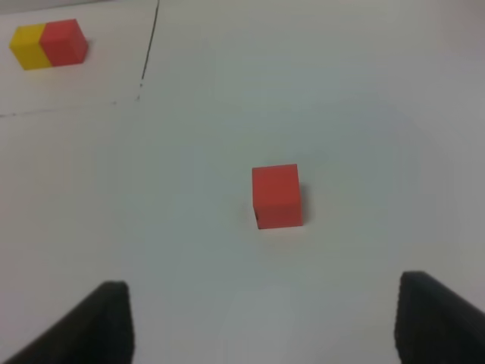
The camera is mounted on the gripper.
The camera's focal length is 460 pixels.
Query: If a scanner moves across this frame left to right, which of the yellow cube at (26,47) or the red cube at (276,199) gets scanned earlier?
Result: the yellow cube
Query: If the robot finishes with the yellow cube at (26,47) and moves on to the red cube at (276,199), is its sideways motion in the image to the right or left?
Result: right
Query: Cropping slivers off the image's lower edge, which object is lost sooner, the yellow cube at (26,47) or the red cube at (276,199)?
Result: the red cube
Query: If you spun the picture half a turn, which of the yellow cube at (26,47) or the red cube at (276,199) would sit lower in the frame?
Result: the yellow cube
